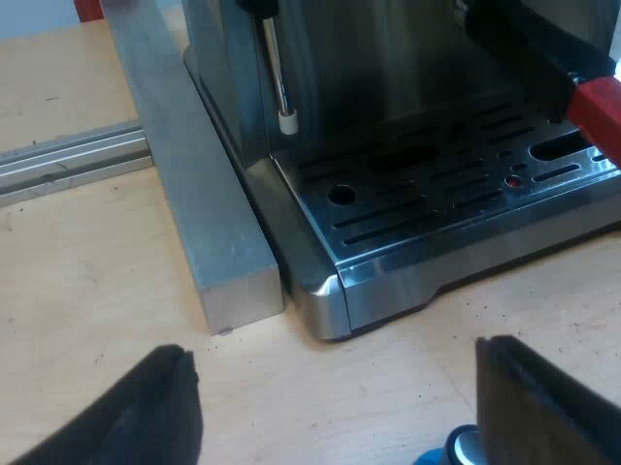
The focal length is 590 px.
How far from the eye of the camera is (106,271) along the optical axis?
16.97 inches

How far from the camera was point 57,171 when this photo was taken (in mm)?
479

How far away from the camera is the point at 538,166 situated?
1.343 ft

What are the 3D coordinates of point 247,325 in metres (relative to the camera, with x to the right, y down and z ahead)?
(-0.047, 0.053, 0.395)

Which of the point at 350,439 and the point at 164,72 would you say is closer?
the point at 350,439

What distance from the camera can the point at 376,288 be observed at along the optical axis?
1.178ft

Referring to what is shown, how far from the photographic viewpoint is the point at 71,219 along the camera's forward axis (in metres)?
0.467

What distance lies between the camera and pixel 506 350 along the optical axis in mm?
107

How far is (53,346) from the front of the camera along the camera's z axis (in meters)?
0.389

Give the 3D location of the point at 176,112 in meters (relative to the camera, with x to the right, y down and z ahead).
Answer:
(-0.114, -0.108, 0.473)

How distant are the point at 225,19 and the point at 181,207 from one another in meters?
0.125

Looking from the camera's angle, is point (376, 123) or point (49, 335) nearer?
point (49, 335)

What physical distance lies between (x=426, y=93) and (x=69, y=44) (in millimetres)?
418

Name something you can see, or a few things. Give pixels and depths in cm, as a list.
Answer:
- espresso machine (388, 262): 35.9 cm
- steam wand (278, 77): 37.9 cm
- bench (87, 291): 42.0 cm
- slotted drip tray (456, 184): 39.9 cm
- grooved rail (68, 160): 47.6 cm

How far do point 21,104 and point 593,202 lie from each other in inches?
20.12

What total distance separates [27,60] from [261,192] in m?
0.379

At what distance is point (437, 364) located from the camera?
37.3 cm

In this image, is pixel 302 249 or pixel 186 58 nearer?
pixel 302 249
